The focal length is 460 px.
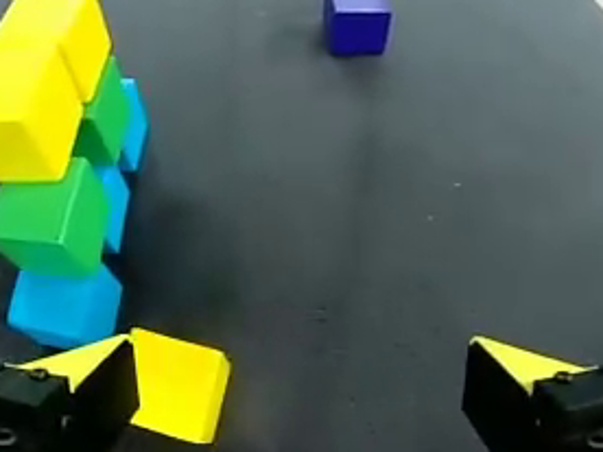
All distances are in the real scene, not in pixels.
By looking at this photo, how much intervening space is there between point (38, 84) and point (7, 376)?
0.078 meters

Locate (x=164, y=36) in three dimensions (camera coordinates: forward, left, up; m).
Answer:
(0.239, 0.079, 0.108)

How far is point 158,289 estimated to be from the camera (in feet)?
0.572

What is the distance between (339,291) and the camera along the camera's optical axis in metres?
0.178

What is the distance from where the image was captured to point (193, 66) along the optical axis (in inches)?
9.01

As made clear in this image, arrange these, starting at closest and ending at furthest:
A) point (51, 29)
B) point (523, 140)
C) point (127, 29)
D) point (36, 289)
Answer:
point (51, 29) → point (36, 289) → point (523, 140) → point (127, 29)

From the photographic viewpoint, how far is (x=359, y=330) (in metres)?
0.172

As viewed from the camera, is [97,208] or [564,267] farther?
[564,267]

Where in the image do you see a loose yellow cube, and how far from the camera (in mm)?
[175, 385], 132 mm

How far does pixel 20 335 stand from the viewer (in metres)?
0.160

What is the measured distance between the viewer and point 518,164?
212 mm

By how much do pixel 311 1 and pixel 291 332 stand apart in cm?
20.0

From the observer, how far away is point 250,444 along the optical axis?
15.0 cm

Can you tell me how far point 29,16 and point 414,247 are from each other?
170mm

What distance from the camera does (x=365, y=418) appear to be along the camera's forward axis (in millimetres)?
156

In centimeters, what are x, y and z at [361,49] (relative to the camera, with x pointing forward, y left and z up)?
(23.2, -3.3, 9.4)

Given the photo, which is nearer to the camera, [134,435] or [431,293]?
[134,435]

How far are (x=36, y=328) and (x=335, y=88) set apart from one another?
0.578 feet
